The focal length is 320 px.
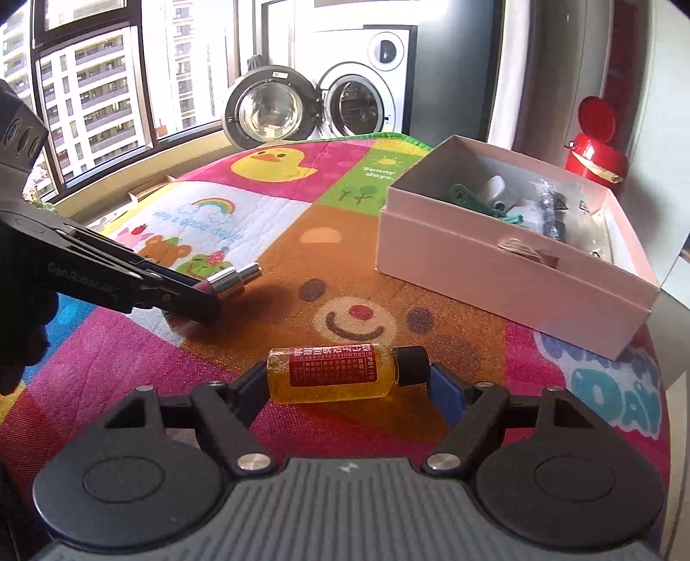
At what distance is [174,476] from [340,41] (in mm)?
1651

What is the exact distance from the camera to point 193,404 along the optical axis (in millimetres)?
81

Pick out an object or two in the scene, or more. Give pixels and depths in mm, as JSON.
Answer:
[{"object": "cylindrical amber oil bottle", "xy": [332, 373], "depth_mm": 125}]

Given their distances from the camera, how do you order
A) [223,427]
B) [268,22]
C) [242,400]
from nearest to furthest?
[223,427], [242,400], [268,22]

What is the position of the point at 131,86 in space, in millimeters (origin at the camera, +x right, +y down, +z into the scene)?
(-1369, -1276, 1348)

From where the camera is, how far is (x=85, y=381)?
0.152 meters

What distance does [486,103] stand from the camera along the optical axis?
0.967 metres

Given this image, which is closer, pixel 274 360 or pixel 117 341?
pixel 274 360

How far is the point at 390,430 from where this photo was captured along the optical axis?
0.484ft

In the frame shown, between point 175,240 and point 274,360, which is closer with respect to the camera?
point 274,360

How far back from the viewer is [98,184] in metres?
1.417

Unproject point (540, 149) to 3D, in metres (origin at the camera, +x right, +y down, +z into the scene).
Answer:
(0.815, -0.603, 1.103)

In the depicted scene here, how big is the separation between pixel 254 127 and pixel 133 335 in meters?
1.619

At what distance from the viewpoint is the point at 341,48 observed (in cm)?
120.0

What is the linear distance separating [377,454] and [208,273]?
0.604 ft

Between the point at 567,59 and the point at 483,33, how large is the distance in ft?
1.263

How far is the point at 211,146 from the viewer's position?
1.912 m

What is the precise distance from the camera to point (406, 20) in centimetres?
95.3
